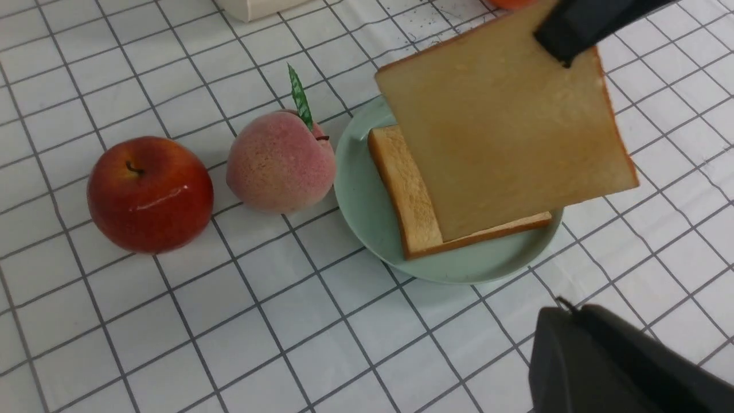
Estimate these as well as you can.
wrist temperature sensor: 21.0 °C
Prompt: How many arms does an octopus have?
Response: An octopus has eight arms.

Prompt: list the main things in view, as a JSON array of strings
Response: ["red apple", "peach with a green leaf", "plate", "bread slice on the plate", "bread slice in the gripper", "black gripper", "white surface with dark grid lines"]

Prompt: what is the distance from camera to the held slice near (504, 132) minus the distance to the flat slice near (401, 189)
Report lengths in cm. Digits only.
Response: -10.9

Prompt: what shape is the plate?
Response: round

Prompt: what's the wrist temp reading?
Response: 21.0 °C

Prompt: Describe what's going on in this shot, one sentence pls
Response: A black gripper holds a slice of bread above another slice on a pale green plate, with a red apple and a peach beside it on a white surface with dark grid lines.

